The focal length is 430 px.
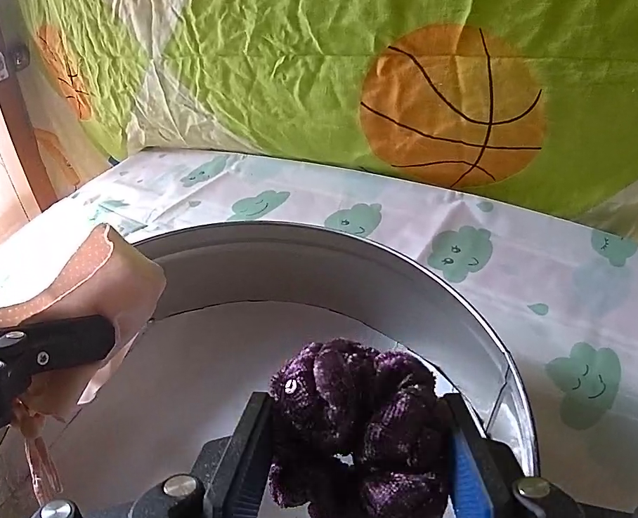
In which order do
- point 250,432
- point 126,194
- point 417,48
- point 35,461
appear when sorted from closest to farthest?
point 250,432 → point 35,461 → point 417,48 → point 126,194

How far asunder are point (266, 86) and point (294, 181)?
0.098 m

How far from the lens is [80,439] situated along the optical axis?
0.201 meters

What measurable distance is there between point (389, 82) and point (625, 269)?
22.5 cm

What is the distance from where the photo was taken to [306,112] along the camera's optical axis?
0.370m

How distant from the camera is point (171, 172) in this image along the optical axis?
1.631ft

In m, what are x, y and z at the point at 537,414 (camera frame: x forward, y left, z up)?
(0.186, -0.108, -0.077)

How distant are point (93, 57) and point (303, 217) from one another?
38.6 cm

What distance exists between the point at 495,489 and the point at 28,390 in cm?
16.4

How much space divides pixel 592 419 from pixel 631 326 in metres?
0.082

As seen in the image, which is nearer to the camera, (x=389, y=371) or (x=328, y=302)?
(x=389, y=371)

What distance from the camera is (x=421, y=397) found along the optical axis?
100mm

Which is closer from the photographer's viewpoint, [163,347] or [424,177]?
[163,347]

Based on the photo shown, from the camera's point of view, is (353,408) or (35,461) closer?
(353,408)

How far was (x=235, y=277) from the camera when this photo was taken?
0.850 feet

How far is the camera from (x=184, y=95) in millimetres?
437

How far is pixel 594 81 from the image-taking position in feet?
0.730

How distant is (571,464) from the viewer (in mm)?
159

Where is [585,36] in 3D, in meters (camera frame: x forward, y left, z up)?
(0.206, -0.162, 0.144)

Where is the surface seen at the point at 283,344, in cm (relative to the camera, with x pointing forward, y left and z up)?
(24.1, 2.0, -4.8)

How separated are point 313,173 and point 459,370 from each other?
0.920 ft

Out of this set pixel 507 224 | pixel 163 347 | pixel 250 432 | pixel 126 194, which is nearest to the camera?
pixel 250 432

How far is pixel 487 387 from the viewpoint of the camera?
161 mm
